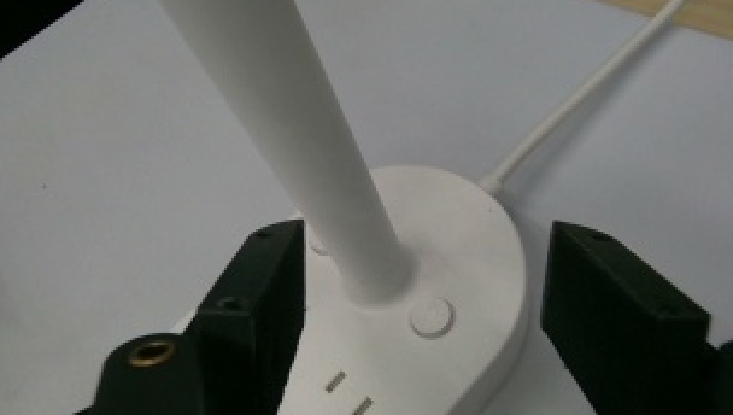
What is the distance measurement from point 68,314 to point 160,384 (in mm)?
237

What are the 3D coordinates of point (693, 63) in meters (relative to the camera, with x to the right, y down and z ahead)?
(0.148, -0.065, 0.235)

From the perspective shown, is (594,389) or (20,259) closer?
(594,389)

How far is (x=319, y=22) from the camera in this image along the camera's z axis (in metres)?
0.334

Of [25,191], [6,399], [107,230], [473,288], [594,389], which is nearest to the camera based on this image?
[594,389]

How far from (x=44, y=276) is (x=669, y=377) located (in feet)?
0.981

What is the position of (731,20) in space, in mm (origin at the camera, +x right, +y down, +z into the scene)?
(170, -87, 242)

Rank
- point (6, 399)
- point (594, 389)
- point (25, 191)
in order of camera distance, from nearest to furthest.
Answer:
point (594, 389), point (6, 399), point (25, 191)

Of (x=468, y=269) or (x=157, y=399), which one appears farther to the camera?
(x=468, y=269)

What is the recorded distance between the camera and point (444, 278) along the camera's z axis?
0.179 meters

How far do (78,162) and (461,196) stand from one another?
250 mm

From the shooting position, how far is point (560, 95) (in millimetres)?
247

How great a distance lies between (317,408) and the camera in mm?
167

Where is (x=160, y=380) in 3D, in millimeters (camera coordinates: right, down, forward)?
(-24, 20, 61)

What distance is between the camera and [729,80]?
0.737 feet

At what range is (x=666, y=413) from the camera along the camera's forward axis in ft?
0.235

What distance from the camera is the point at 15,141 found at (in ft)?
1.177

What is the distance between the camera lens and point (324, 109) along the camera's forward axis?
4.55 inches

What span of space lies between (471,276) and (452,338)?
2.3cm

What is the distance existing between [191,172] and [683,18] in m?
0.262

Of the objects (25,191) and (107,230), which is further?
(25,191)

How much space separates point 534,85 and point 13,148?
0.335 metres

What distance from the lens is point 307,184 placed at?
0.125 m
